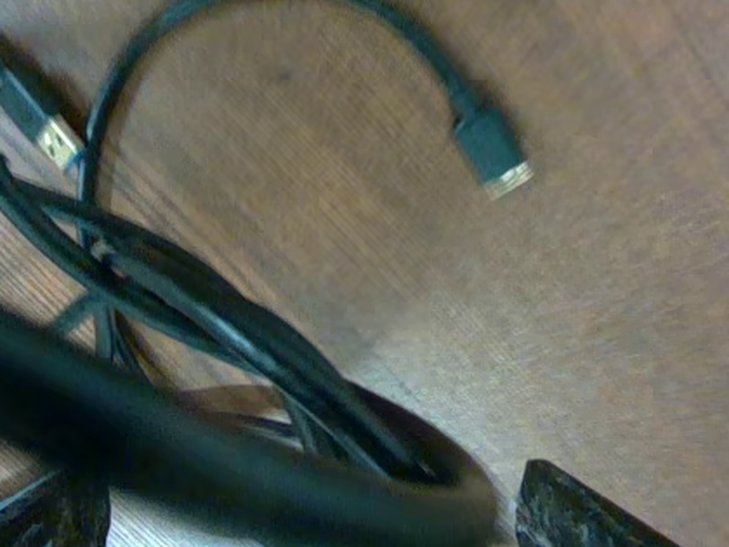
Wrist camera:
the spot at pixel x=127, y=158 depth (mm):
180
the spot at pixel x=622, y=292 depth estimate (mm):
199
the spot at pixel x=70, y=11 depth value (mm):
169
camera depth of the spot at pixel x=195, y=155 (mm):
181
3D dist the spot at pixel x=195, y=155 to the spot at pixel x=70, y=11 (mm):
58
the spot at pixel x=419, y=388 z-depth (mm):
202
